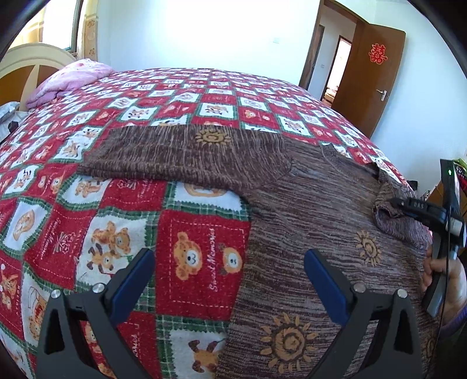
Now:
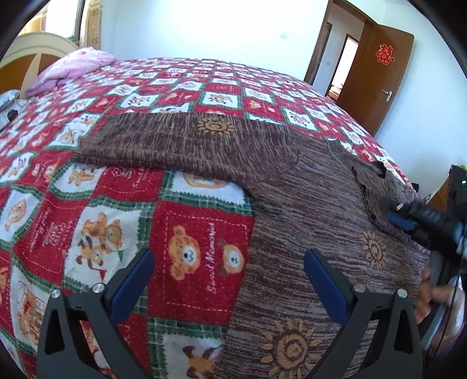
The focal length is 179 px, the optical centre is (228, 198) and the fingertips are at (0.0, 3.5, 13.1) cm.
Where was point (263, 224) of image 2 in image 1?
[259, 228]
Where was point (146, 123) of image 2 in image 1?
[146, 136]
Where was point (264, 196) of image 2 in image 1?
[259, 202]
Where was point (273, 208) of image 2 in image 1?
[267, 213]
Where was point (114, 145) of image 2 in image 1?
[118, 158]
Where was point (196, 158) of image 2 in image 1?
[195, 169]
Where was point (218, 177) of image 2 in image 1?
[217, 186]
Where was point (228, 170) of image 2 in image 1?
[225, 179]
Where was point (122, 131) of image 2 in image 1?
[125, 145]
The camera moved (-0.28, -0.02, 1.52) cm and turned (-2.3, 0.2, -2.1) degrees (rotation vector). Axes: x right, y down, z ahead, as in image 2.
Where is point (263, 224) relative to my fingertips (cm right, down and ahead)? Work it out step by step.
In image 1: (259, 228)
Lens distortion: small
Without the rotation = (259, 228) rotated by (2.3, -0.2, 2.1) degrees = (257, 222)
Shift in x = 257 - 263 = -6 px, too small to triangulate
Depth: about 15.4 cm
Right of the camera = (x - centre x) * depth / focal length = (263 - 228) * 15.4 / 179 = 3.0 cm
Down from the camera = (y - centre y) * depth / focal length = (224 - 198) * 15.4 / 179 = 2.2 cm
Offset = (right, down, depth) - fingertips = (3.0, 2.2, 15.4) - (0.0, 3.5, 13.1) = (3.0, -1.3, 2.3) cm
Between the fingers? no
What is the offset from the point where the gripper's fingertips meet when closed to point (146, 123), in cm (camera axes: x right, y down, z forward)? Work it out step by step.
In image 1: (146, 136)
Lens distortion: too large to triangulate
Depth: about 24.2 cm
Right of the camera: about -12.9 cm
Down from the camera: about -11.8 cm
Offset = (right, down, depth) - fingertips = (-12.9, -11.8, 24.2) - (0.0, 3.5, 13.1) = (-12.9, -15.3, 11.1) cm
Between the fingers? no
